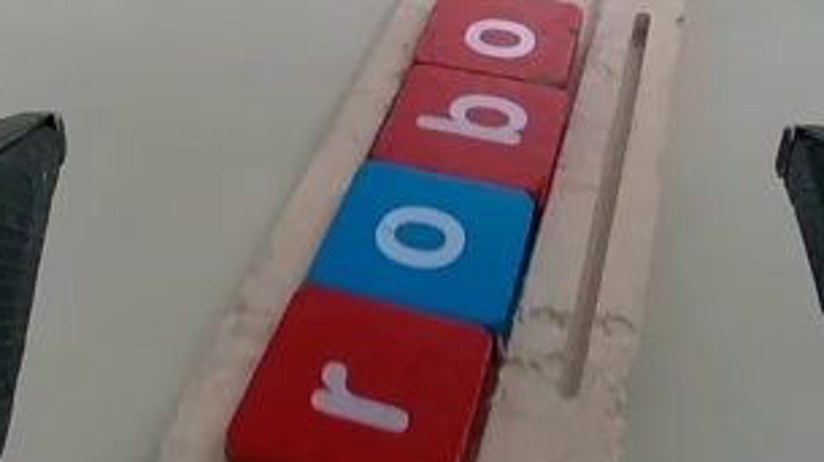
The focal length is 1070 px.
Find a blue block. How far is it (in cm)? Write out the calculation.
Location: (425, 241)
Edge pixels: (337, 214), (521, 265)
Apparent size = √((521 - 337)² + (265 - 214)²) = 191 px
True size ≈ 2.9 cm
Distance = focal length · true size / apparent size = 1070 · 2.9 / 191 = 16.2 cm
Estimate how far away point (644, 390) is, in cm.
15.1
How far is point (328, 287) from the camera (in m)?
0.152
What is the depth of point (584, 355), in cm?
14.8
